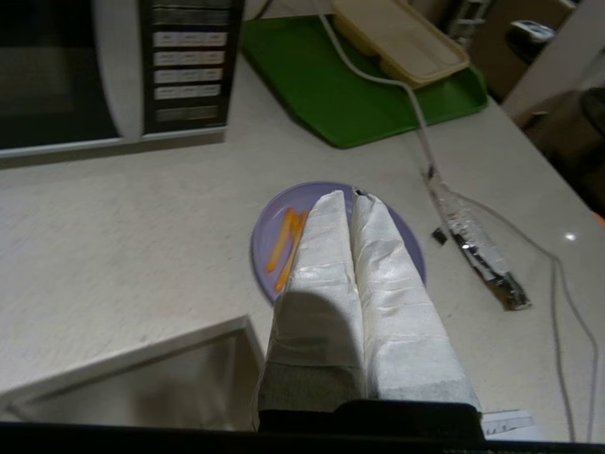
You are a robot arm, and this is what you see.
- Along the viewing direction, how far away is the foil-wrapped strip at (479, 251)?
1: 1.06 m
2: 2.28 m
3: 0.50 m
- 3
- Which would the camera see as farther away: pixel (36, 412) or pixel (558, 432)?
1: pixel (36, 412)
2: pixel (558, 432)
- 2
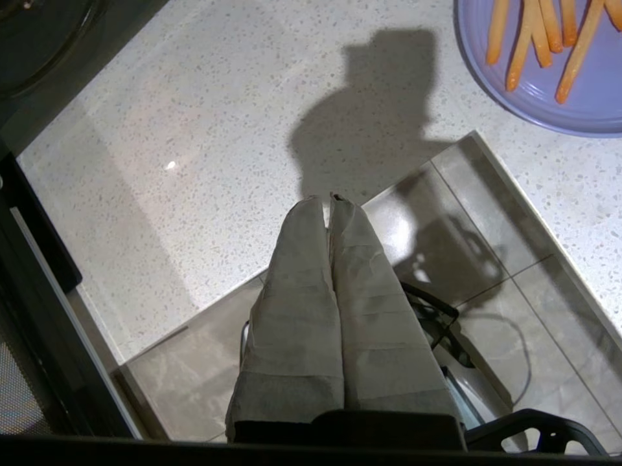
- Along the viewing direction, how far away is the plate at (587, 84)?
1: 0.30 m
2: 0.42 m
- 1
